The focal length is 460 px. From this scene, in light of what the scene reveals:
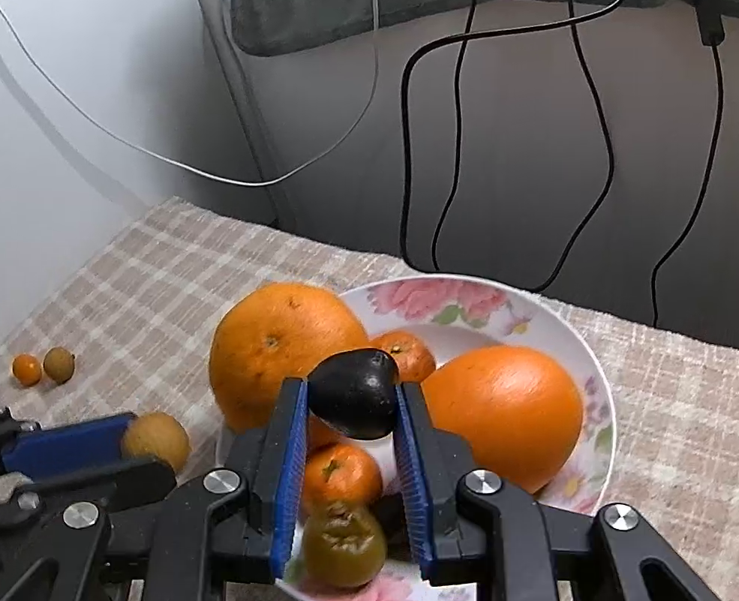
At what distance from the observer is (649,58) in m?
0.239

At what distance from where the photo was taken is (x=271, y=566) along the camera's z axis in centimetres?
6.6

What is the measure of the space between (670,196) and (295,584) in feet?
1.158

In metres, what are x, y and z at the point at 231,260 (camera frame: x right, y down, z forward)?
(-0.111, -0.032, 0.360)

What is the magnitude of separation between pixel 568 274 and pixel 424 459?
369mm

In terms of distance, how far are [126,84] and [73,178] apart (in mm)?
113

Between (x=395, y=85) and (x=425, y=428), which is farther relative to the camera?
(x=395, y=85)

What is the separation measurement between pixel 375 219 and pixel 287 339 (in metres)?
0.357

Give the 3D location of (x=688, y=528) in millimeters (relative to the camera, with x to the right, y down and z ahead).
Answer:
(145, 104, 152)

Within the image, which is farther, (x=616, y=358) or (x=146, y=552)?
(x=616, y=358)

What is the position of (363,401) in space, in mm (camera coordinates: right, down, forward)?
(-1, 25, 111)

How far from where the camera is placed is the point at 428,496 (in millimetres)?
77

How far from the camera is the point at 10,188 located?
32.5 cm

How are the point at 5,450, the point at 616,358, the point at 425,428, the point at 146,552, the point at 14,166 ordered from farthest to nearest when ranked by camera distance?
the point at 14,166 → the point at 616,358 → the point at 5,450 → the point at 425,428 → the point at 146,552

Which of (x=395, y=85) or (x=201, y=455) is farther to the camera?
(x=395, y=85)

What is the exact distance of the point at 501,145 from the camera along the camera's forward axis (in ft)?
1.187

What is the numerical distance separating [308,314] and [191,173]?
396 mm

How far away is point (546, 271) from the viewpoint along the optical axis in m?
0.419

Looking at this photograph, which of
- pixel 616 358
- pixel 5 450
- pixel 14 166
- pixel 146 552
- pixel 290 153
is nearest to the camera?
pixel 146 552

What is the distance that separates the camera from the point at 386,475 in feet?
0.663

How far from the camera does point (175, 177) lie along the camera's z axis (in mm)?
483

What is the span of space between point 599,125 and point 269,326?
0.920 feet

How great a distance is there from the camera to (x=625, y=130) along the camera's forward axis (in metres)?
0.288
